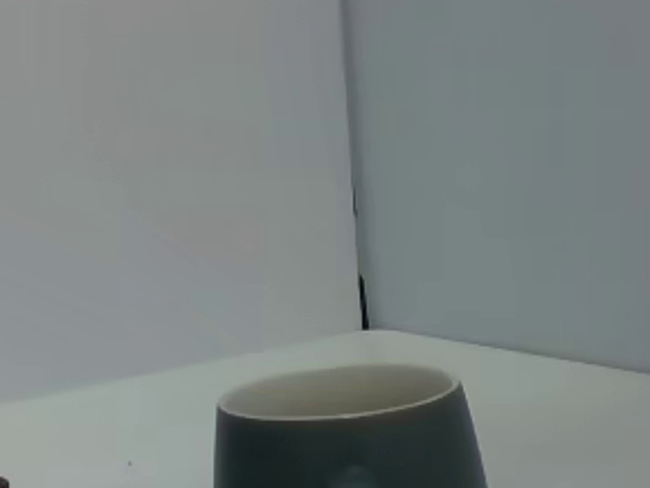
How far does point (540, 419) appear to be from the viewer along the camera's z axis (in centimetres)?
75.1

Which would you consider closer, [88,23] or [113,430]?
[113,430]

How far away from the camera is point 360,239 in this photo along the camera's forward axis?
107.7cm

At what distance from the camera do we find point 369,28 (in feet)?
3.349

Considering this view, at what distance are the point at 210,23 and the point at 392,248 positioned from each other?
0.217m

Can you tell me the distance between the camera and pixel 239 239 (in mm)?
1027

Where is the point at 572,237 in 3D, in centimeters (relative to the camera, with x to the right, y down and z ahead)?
(15.7, -0.4, 87.1)

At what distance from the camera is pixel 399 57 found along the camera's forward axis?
3.269ft

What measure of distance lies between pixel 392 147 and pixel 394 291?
0.368 ft

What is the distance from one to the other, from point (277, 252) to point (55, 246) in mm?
181

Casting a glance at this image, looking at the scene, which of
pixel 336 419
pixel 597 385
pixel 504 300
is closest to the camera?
pixel 336 419

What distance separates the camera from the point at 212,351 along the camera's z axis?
1.024m

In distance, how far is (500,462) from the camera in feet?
2.217

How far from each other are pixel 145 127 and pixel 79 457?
0.298 m

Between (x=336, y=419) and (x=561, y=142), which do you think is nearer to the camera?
(x=336, y=419)

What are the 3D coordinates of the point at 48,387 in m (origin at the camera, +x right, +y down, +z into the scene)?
(-0.196, 0.102, 0.956)

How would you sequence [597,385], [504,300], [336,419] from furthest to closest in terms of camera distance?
[504,300] > [597,385] > [336,419]

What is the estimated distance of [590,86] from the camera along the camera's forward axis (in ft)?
2.748

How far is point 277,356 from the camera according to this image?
1.024 meters

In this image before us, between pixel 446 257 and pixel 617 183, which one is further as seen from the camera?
pixel 446 257

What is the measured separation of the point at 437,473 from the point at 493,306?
20.56 inches

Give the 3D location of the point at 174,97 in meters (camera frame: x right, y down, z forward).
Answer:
(-0.109, -0.105, 0.986)

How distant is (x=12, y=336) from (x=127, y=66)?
20.6 centimetres
